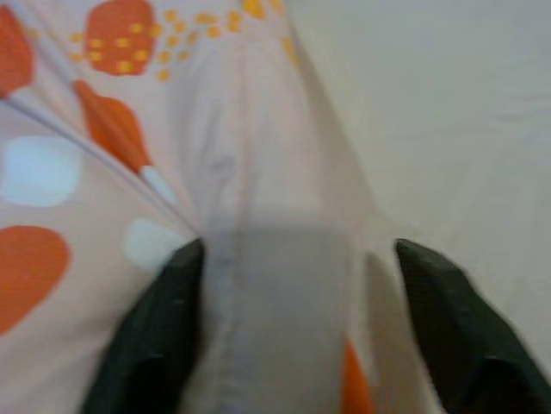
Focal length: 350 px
(1) What's the depth of the spot at pixel x=477, y=380 in this frame? I need it in millimeters. Number only.
Solution: 71
(2) How far is the spot at pixel x=230, y=132 from where the picture was taken? I need it in millimeters. Number only.
Solution: 101
(3) How far is the spot at pixel x=40, y=254 from me, looking through this camera? I need it in millimeters. Number only.
Solution: 86
(4) Figure out whether the spot at pixel x=214, y=41 or the spot at pixel x=230, y=337 is nearer the camera.
Solution: spot at pixel x=230, y=337
(5) depth of the spot at pixel x=476, y=303
I need it in millimeters. Number only.
Solution: 77
(6) What distance separates the spot at pixel x=88, y=220 from the camera? I need it in millimeters. Number only.
Solution: 96
(7) Could you work out the distance between the spot at pixel x=477, y=380 and the spot at pixel x=214, y=41? I need it in millimeters. Number only.
Solution: 115
